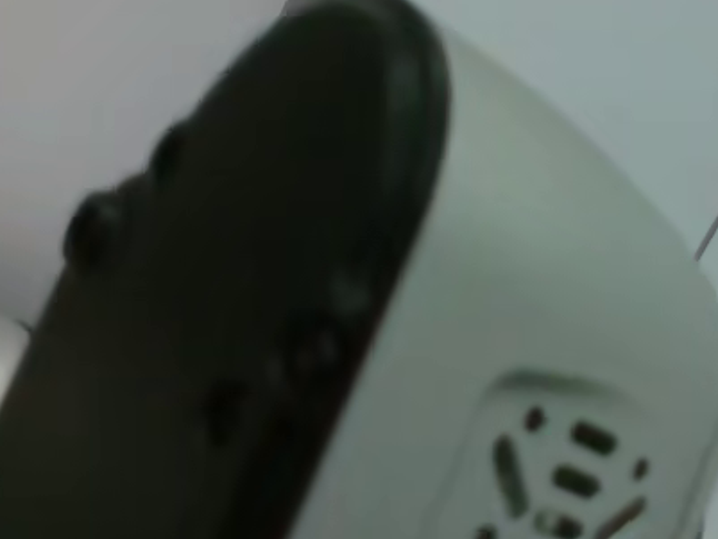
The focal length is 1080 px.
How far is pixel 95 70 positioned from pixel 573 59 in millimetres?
302

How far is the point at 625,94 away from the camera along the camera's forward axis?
58.0 centimetres

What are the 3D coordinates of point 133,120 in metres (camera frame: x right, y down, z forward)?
(-0.149, -0.098, 0.734)

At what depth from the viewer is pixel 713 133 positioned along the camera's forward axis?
529 millimetres

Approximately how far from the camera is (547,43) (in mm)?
638

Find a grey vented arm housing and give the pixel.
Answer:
(547,466)

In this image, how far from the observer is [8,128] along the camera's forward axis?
0.673m

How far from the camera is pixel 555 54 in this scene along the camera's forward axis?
63.1 cm

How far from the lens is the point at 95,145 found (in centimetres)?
71.9

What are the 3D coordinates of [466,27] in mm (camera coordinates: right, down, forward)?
(69, -156, 703)

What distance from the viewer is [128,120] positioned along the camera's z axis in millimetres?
730

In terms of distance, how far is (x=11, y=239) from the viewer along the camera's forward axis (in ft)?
2.274
